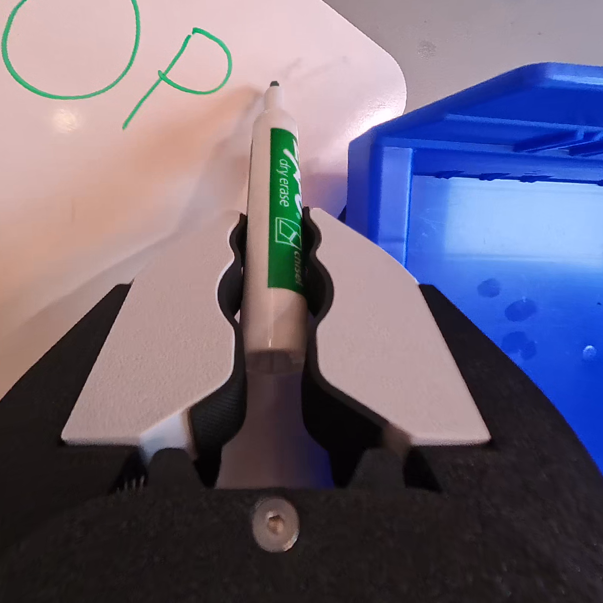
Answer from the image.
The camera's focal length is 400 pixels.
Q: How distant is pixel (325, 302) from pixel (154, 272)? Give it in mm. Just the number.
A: 42
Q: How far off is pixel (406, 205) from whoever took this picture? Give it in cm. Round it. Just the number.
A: 14
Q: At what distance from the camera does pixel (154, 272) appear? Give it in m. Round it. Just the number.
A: 0.10
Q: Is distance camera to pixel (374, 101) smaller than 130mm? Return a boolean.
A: False
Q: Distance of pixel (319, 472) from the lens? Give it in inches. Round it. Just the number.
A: 8
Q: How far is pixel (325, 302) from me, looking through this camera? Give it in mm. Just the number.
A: 92
